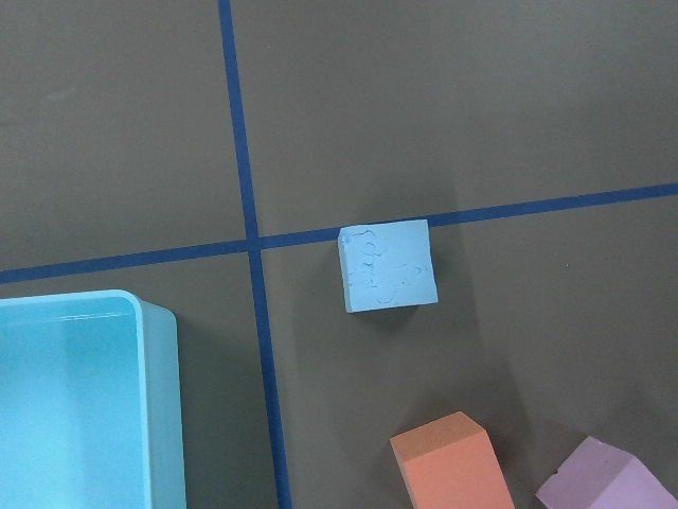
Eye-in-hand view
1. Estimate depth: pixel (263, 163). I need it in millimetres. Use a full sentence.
As far as I can tell, pixel (263, 163) is 401 mm from the camera.
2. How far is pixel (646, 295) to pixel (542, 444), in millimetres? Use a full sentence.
Going straight from pixel (646, 295) to pixel (542, 444) covers 149 mm.
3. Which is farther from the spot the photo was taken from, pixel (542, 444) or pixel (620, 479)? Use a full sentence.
Between pixel (542, 444) and pixel (620, 479), the one lying at greater depth is pixel (542, 444).
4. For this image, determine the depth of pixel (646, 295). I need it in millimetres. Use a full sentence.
Pixel (646, 295) appears at a camera distance of 402 mm.
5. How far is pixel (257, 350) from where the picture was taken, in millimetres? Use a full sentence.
Along the camera's viewing axis, pixel (257, 350) is 384 mm out.
